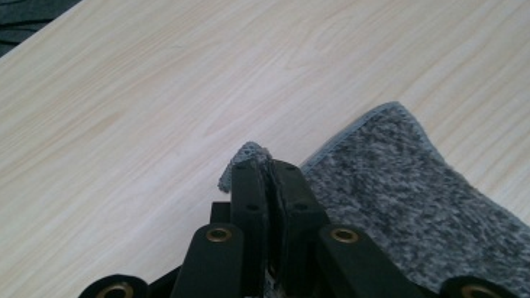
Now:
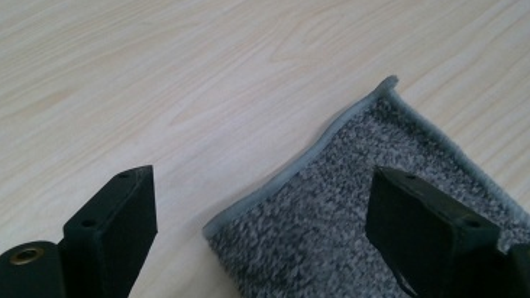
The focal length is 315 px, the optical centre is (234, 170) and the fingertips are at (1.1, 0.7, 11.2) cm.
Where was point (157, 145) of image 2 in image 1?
[195, 154]
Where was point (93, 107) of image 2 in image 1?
[139, 126]
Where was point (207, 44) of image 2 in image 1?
[230, 59]
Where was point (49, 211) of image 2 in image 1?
[116, 216]
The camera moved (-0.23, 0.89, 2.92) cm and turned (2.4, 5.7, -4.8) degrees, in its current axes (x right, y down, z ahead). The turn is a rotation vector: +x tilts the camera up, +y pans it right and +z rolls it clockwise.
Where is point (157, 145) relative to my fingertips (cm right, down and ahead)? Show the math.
Same point in image 1: (195, 154)
Lens distortion: small
With the camera's turn undone = (195, 154) rotated by (-2.4, -5.7, 4.8) degrees = (164, 162)
Parallax in y = 162 − 145 = 17 px
Pixels from centre = 162 − 170 = -8 px
Depth = (focal length × move down − pixels from centre × move ahead) / parallax = (315 × 0.89 − (-8) × 2.92) / 17 = (280.35 − (-23.36)) / 17 = 303.71 / 17 = 17.9 cm
Right of the camera = (x − centre x) × depth / focal length = (157 − 234) × 17.9 / 315 = -4.4 cm
Down from the camera = (y − centre y) × depth / focal length = (145 − 170) × 17.9 / 315 = -1.4 cm
Offset = (right, down, depth) − fingertips = (-4.4, -1.4, 17.9) − (1.1, 0.7, 11.2) = (-5.5, -2.1, 6.7) cm
Would closing now pinch that exact spot? no
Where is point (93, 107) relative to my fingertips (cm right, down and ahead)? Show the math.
Same point in image 1: (139, 126)
Lens distortion: small
With the camera's turn undone = (139, 126) rotated by (-2.4, -5.7, 4.8) degrees = (108, 129)
Parallax in y = 129 − 107 = 22 px
Pixels from centre = 129 − 170 = -41 px
Depth = (focal length × move down − pixels from centre × move ahead) / parallax = (315 × 0.89 − (-41) × 2.92) / 22 = (280.35 − (-119.72)) / 22 = 400.07 / 22 = 18.2 cm
Right of the camera = (x − centre x) × depth / focal length = (93 − 234) × 18.2 / 315 = -8.1 cm
Down from the camera = (y − centre y) × depth / focal length = (107 − 170) × 18.2 / 315 = -3.6 cm
Offset = (right, down, depth) − fingertips = (-8.1, -3.6, 18.2) − (1.1, 0.7, 11.2) = (-9.2, -4.3, 7.0) cm
Would closing now pinch that exact spot? no
